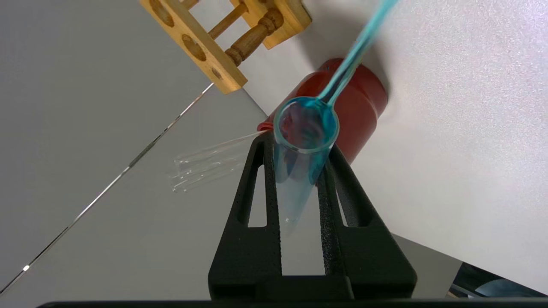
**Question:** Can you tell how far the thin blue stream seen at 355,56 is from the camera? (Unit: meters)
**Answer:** The depth is 0.222 m.

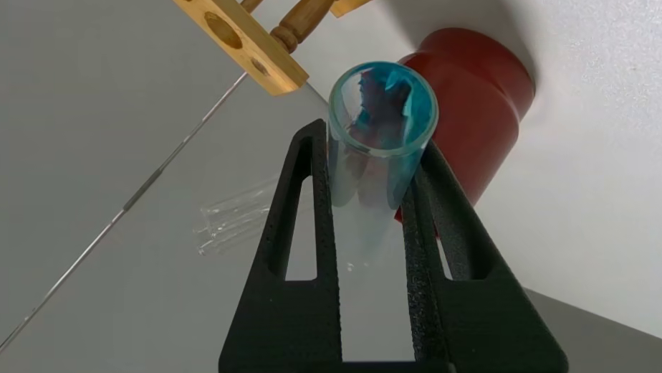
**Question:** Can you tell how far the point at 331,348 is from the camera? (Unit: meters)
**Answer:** The depth is 0.072 m.

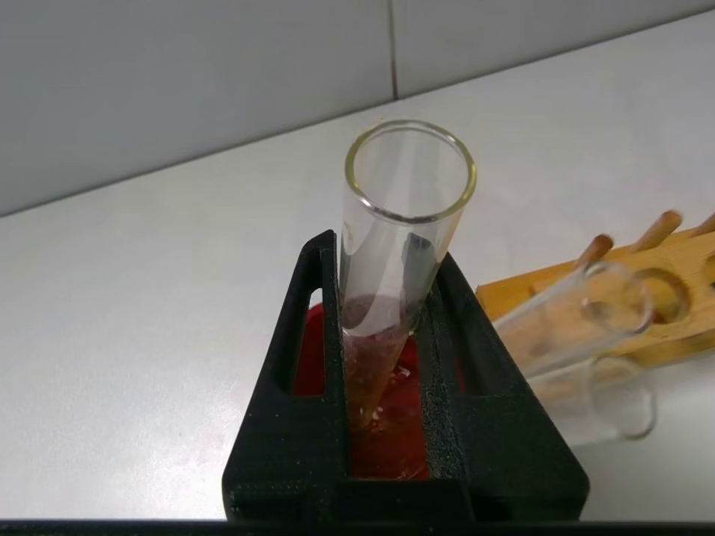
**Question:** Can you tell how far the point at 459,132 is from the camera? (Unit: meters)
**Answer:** The depth is 0.329 m.

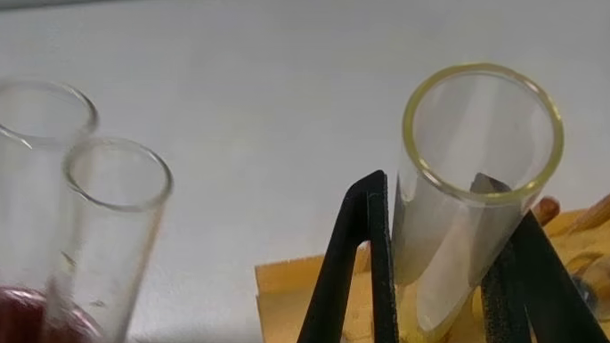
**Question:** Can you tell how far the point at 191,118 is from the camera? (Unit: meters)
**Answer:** The depth is 0.287 m.

